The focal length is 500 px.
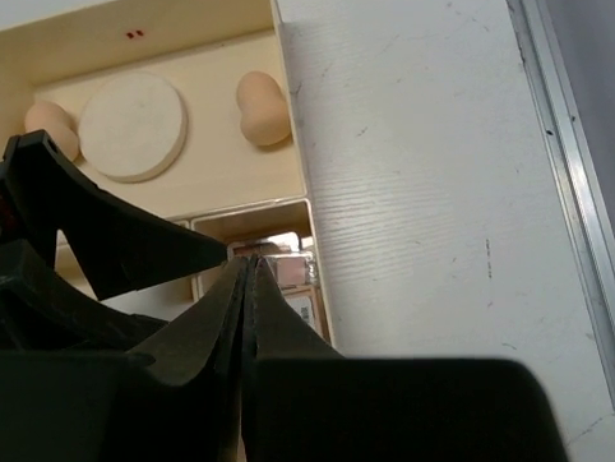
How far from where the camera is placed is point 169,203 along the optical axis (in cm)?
37.5

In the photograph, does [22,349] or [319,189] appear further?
[319,189]

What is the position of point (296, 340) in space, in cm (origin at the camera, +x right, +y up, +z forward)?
(-0.2, -1.8, 8.5)

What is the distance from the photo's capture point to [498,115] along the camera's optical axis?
0.364 metres

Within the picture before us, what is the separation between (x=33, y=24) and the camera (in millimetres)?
336

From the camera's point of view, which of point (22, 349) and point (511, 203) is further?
point (511, 203)

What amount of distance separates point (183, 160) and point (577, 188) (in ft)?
0.936

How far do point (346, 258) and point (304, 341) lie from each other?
27.3cm

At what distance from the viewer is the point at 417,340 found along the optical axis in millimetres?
343

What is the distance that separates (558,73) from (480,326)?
0.649 ft

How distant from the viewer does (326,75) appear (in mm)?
382

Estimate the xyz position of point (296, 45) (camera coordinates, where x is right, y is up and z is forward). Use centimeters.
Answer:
(-0.9, 14.6, 38.9)

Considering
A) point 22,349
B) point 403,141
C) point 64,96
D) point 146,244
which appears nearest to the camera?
point 22,349

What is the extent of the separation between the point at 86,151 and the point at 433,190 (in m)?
0.265

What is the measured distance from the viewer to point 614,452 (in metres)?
0.321

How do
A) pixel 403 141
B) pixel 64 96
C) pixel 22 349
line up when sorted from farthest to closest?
pixel 64 96 → pixel 403 141 → pixel 22 349

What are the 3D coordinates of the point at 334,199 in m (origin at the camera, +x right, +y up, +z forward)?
(0.019, 0.023, 0.365)

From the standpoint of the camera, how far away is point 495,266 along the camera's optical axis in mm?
346

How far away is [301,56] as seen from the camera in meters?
0.387

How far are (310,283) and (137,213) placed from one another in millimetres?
126

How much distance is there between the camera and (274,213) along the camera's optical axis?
31.0 centimetres

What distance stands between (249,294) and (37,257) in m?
0.088
